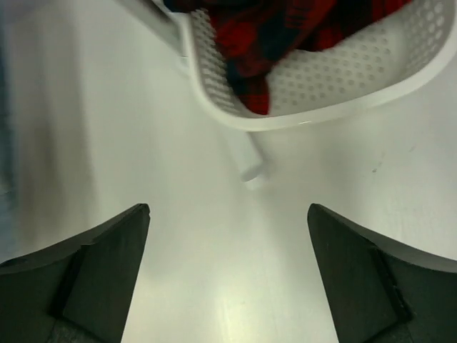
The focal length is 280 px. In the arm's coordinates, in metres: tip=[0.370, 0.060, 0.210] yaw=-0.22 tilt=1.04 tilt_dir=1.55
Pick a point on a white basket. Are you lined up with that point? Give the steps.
White basket: pixel (394, 56)
Where the gripper would land if lowered straight down: (285, 211)
Error right in the image ≈ 0.128 m
Error up in the image ≈ 0.166 m
Image right, in the arm's axes = (cos(yaw), sin(yaw)) = (cos(-0.22), sin(-0.22)) = (0.976, -0.218)
Image up, in the arm's axes = (-sin(yaw), cos(yaw)) = (0.218, 0.976)
Move = error right × image right + error up × image up = 0.128 × (0.976, -0.218) + 0.166 × (0.218, 0.976) = (0.161, 0.134) m
Target = tip + move = (0.370, 0.060) + (0.161, 0.134) = (0.531, 0.194) m
Distance to move = √(0.161² + 0.134²) = 0.209 m
Lined up (within 0.02 m)? 0.209 ≥ 0.02, so no
